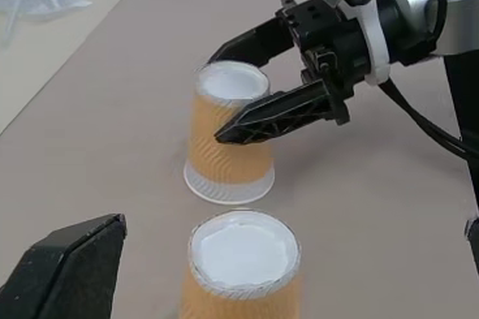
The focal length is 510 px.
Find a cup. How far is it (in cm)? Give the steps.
Pixel: (224, 173)
Opposite edges: (229, 61), (229, 203)
Size in the image = 203 - 61 = 142 px
Physical size ~ 10.0 cm
Depth = focal length * physical size / size in the image = 510 * 10.0 / 142 = 35.9 cm
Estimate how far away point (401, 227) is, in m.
0.37
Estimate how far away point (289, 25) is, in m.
0.36
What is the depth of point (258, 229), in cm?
23.9
